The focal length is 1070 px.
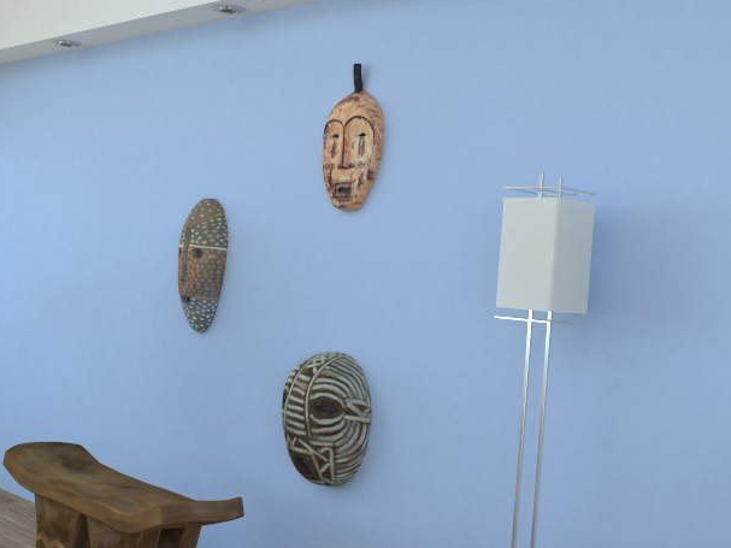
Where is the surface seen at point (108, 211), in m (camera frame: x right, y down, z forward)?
(-1.16, -0.28, 4.77)

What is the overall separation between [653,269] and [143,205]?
2409 mm

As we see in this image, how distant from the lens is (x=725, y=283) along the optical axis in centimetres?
279

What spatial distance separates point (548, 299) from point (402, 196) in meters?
0.85

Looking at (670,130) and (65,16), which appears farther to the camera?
(65,16)

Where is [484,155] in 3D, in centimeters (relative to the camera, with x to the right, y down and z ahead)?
(37, -36, 333)

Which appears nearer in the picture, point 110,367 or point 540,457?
point 540,457

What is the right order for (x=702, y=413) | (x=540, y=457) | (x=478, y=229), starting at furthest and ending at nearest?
1. (x=478, y=229)
2. (x=540, y=457)
3. (x=702, y=413)

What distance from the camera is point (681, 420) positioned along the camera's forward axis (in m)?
2.85

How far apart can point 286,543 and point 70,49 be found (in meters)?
2.65

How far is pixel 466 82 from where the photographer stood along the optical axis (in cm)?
340

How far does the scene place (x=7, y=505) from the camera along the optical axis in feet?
16.3

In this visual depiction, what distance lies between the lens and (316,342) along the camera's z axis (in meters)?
3.80

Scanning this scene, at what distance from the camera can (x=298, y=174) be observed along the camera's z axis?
391 cm

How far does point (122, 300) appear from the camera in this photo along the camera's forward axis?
183 inches

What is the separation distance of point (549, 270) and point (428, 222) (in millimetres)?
700

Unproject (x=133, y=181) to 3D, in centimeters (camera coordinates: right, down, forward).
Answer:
(-102, -41, 465)

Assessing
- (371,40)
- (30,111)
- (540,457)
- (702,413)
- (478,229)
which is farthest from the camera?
(30,111)

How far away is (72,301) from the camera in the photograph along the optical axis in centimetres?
494

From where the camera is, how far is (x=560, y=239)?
9.37ft

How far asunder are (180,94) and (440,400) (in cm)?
186

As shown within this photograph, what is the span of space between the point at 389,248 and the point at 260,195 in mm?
702

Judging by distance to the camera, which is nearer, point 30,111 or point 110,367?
point 110,367
